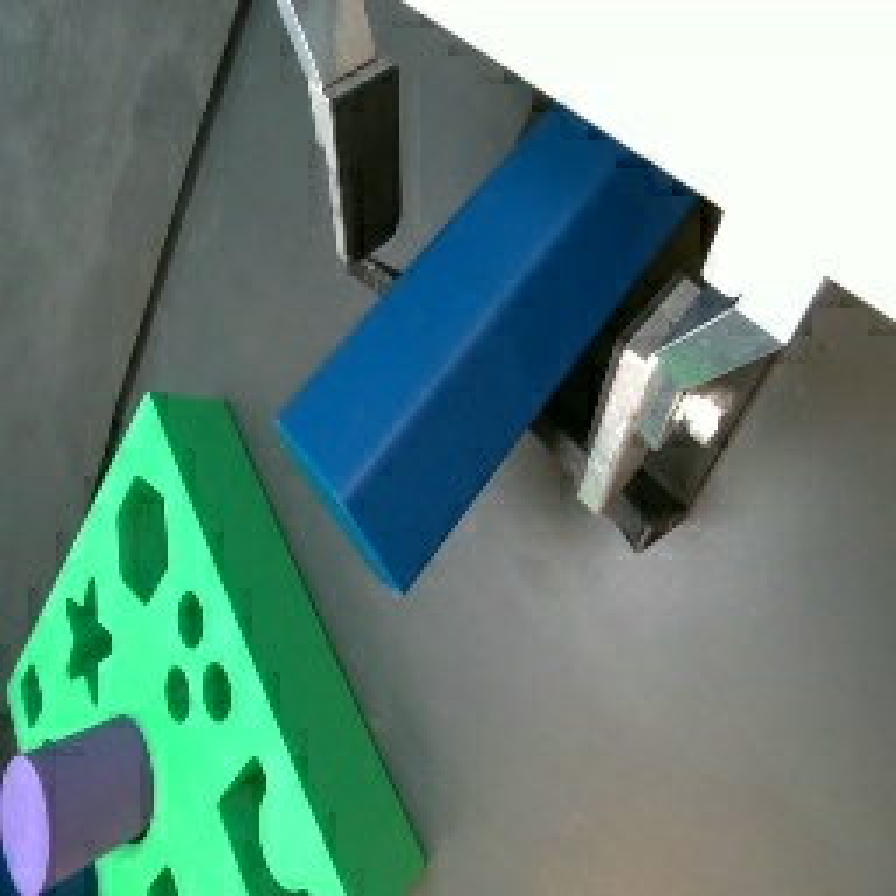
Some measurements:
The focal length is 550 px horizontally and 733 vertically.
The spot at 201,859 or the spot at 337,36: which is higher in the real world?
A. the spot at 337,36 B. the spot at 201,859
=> A. the spot at 337,36
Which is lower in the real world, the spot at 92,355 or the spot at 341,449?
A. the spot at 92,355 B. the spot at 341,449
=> A. the spot at 92,355
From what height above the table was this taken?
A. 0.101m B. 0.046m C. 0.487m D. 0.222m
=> D. 0.222m
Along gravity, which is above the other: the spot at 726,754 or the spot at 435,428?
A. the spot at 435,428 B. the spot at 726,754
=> A. the spot at 435,428
